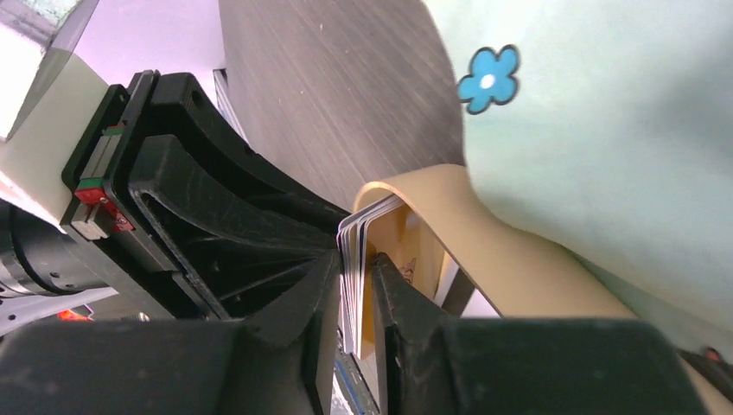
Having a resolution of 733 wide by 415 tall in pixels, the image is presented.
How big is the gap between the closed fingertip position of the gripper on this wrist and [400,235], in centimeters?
2.3

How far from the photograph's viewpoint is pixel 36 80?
0.095m

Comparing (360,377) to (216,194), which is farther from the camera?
(360,377)

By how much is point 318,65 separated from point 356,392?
0.360 m

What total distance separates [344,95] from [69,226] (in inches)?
6.89

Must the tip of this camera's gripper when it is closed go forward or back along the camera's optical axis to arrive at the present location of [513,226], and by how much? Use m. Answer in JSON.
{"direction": "back", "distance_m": 0.028}

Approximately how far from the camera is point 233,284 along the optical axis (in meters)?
0.168

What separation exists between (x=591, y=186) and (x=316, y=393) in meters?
0.087

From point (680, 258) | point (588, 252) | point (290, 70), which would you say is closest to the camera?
point (680, 258)

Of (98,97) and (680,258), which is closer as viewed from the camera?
(680,258)

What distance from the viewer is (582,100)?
105 millimetres

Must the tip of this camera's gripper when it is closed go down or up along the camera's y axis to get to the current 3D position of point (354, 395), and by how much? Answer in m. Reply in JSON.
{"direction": "down", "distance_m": 0.201}

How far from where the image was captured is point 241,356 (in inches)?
1.60

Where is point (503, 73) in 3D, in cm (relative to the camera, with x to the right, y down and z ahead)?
(4.8, -4.7, 12.6)

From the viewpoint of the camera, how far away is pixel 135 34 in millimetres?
542

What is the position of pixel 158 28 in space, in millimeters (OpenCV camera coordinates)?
(-303, -274, 551)

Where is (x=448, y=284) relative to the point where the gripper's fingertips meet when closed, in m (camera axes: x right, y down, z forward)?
(0.044, 0.017, 0.030)

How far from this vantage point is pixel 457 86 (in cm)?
15.3

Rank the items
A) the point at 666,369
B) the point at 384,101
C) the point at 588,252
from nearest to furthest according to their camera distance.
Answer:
the point at 666,369 → the point at 588,252 → the point at 384,101

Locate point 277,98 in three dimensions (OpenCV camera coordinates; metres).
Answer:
(-0.086, -0.115, 0.378)

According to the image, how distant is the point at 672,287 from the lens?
0.293 ft

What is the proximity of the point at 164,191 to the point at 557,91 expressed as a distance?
12.1 centimetres

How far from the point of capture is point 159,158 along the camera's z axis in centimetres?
11.4

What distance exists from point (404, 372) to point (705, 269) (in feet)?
0.252

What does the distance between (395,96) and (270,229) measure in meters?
0.096

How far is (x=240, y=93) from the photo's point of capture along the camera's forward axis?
0.521m

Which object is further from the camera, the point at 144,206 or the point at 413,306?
the point at 144,206
